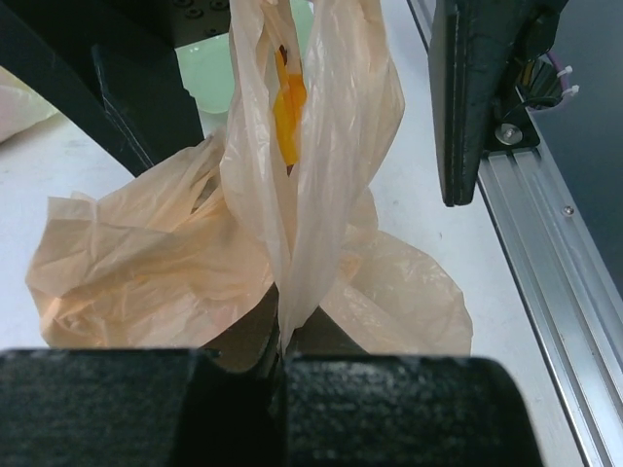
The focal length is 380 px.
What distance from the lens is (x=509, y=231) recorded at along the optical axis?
0.391 metres

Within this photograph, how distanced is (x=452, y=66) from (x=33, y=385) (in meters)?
0.101

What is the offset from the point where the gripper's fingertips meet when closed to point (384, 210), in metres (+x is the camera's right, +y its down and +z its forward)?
(0.084, -0.046, 0.254)

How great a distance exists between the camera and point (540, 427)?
1.041ft

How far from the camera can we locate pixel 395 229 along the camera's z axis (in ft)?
1.294

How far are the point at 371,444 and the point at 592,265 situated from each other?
0.440 m

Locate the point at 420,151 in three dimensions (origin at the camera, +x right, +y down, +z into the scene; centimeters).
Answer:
(12.5, -9.8, 43.4)

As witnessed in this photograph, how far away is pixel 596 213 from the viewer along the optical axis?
0.396 meters

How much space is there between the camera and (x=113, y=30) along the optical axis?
114 millimetres

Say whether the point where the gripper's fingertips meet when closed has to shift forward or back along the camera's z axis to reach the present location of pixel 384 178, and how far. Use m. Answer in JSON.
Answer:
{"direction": "forward", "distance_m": 0.271}

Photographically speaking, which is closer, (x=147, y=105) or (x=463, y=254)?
(x=147, y=105)

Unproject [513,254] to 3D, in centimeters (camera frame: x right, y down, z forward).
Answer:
(20.4, 1.7, 38.0)

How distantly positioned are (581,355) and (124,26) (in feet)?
1.352

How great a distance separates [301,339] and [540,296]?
35.7cm

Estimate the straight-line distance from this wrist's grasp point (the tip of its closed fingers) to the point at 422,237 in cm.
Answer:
27.0

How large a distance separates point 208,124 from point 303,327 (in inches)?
16.30

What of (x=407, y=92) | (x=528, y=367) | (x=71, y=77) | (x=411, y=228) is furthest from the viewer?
(x=407, y=92)

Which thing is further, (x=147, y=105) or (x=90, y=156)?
(x=90, y=156)

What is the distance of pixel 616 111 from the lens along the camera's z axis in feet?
1.474

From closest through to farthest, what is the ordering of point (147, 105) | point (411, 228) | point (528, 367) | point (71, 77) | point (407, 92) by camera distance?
point (71, 77) → point (147, 105) → point (528, 367) → point (411, 228) → point (407, 92)

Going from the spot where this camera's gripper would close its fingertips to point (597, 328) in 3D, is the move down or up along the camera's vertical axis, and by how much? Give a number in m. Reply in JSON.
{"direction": "down", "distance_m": 0.066}

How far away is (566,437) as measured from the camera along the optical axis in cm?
31.4

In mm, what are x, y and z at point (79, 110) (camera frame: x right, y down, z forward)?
(-65, -36, 107)

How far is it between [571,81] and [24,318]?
0.669 m

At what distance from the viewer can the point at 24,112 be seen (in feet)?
1.386

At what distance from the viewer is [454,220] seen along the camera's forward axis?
397mm
